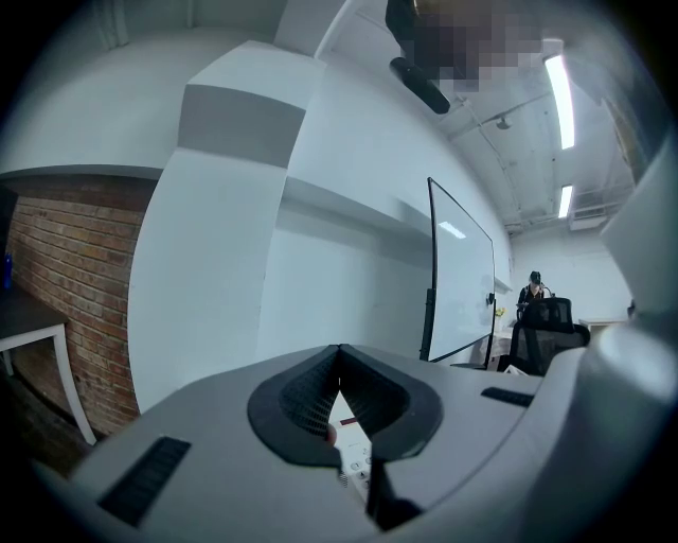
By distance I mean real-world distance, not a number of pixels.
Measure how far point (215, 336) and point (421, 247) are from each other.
120 cm

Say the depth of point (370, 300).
81 cm

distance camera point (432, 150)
116 cm

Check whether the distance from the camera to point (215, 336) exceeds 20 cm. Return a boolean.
True

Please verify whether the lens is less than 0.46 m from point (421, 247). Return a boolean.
False

